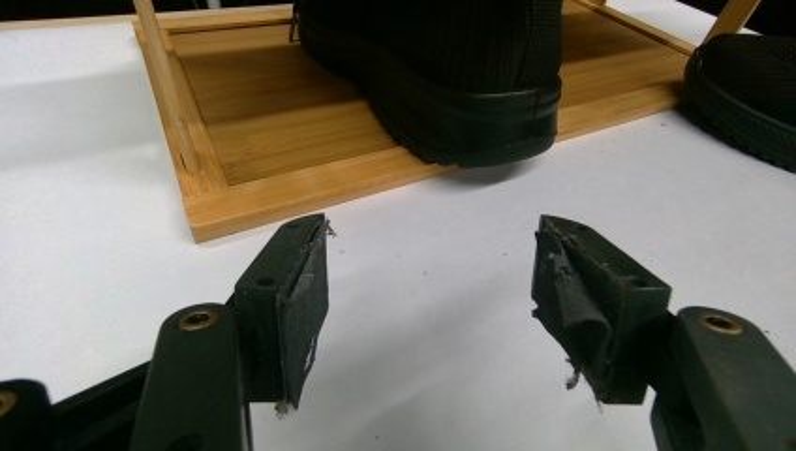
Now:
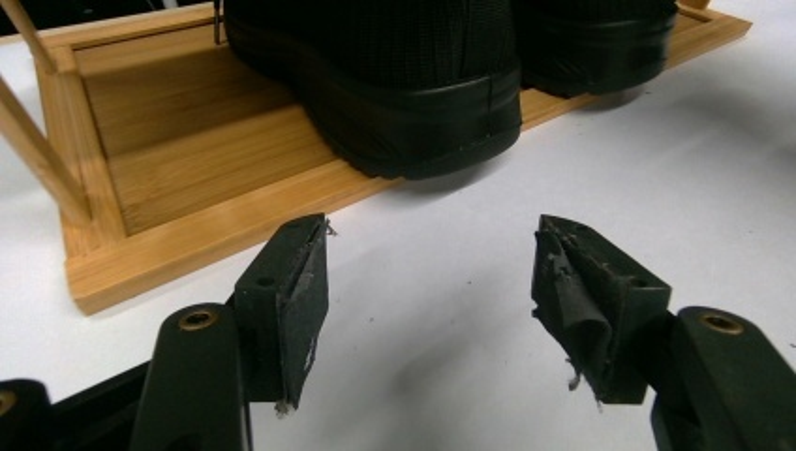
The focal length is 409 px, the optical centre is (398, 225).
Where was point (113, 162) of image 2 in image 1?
[210, 128]
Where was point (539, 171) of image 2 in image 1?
[566, 176]
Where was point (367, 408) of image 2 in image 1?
[423, 335]
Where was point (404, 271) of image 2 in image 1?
[452, 240]
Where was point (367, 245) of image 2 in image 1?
[421, 216]
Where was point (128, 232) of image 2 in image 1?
[229, 182]
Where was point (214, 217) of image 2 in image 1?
[300, 179]
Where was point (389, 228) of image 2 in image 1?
[440, 206]
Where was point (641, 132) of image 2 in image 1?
[655, 155]
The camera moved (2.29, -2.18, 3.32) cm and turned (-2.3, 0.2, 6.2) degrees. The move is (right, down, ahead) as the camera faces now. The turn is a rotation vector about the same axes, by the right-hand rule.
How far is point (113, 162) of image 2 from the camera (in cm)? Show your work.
Same point in image 1: (210, 128)
Lens distortion: small
With the camera's turn undone = (210, 128) rotated by (2.3, -0.2, -6.2) degrees = (196, 132)
Parallax in x = 196 - 113 = 83 px
Pixels from centre = 196 - 398 = -202 px
Depth = (focal length × move right - pixels from centre × move ahead) / parallax = (409 × 2.29 - (-202) × 3.32) / 83 = (936.61 - (-670.64)) / 83 = 1607.25 / 83 = 19.4 cm
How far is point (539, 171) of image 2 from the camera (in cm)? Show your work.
Same point in image 1: (566, 176)
Lens distortion: small
With the camera's turn undone = (566, 176) rotated by (2.3, -0.2, -6.2) degrees = (558, 141)
Parallax in y = 141 - 171 = -30 px
Pixels from centre = 141 - 225 = -84 px
Depth = (focal length × move down - pixels from centre × move ahead) / parallax = (409 × (-2.18) - (-84) × 3.32) / (-30) = (-891.62 - (-278.88)) / (-30) = -612.74 / (-30) = 20.4 cm
